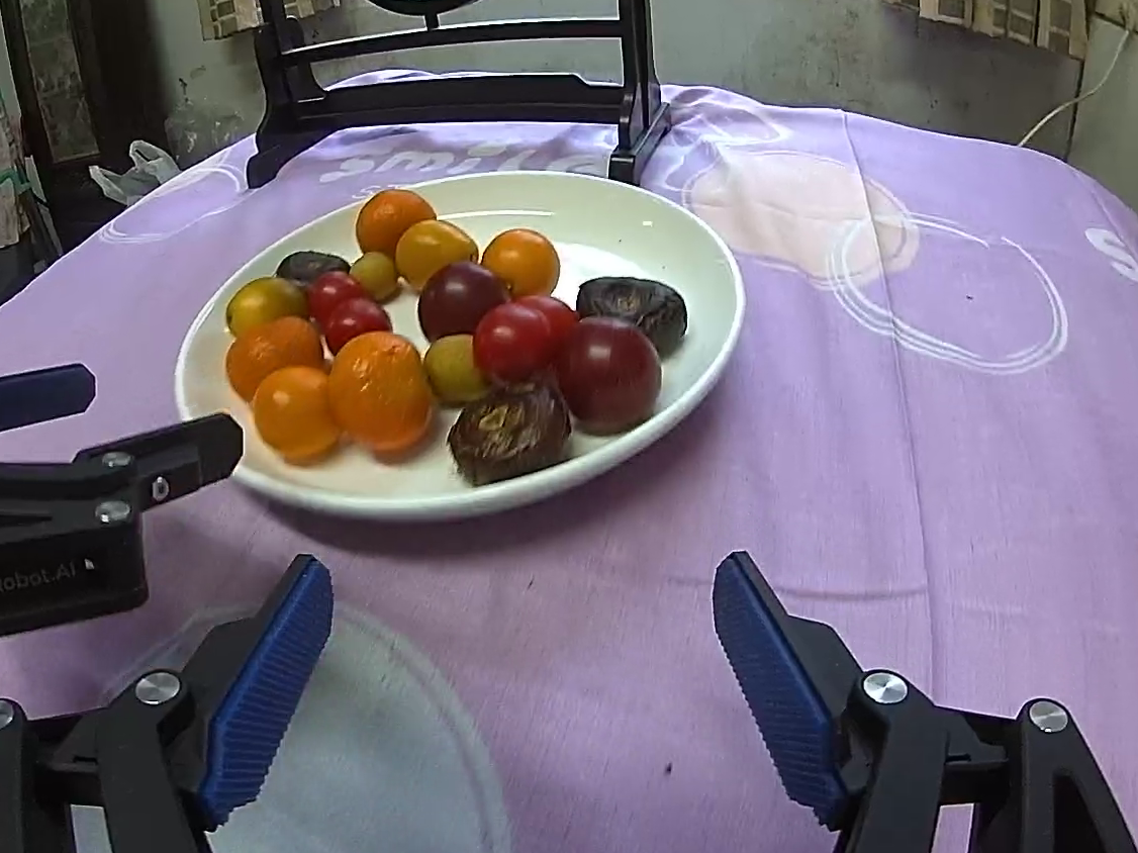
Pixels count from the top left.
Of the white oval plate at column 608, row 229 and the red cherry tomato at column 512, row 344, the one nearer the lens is the red cherry tomato.
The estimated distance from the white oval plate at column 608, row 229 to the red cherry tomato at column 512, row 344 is 13.9 centimeters.
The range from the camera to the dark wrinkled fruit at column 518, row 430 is 19.5 centimeters.
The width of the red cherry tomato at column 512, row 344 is 2.9 centimeters.
